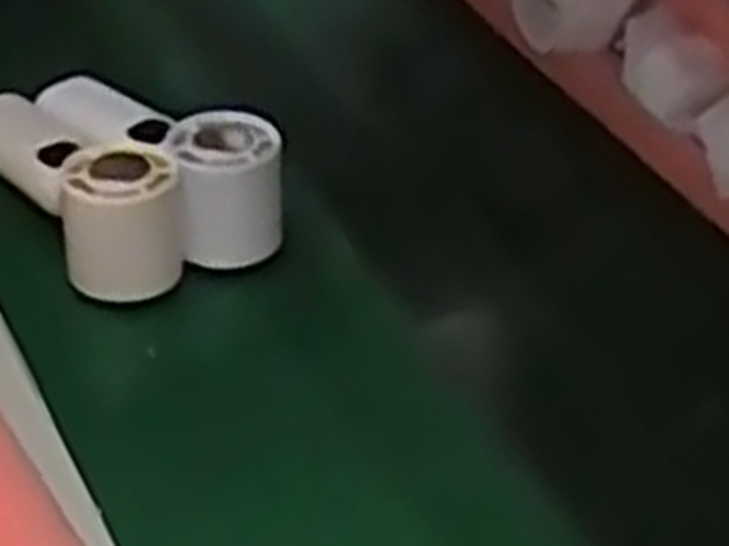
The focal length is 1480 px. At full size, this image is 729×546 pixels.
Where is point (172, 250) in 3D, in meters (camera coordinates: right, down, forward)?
(-0.089, -0.010, 0.674)

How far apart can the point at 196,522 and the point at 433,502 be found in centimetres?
10.5

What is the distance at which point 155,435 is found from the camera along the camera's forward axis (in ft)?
2.175

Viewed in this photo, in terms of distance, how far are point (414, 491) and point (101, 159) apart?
0.676ft

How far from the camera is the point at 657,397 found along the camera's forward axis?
665 mm

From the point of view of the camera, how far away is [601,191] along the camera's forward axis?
32.57 inches

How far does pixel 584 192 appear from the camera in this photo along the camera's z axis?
83.9 centimetres

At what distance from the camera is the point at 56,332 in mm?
688

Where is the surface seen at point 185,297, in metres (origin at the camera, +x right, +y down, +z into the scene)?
(-0.085, 0.011, 0.693)

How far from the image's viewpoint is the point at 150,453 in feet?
2.166

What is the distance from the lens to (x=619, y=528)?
0.654 m

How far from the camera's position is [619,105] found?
830mm

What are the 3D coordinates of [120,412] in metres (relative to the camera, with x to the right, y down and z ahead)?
(-0.112, 0.064, 0.666)

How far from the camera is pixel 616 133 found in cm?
83.3

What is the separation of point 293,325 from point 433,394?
73 millimetres
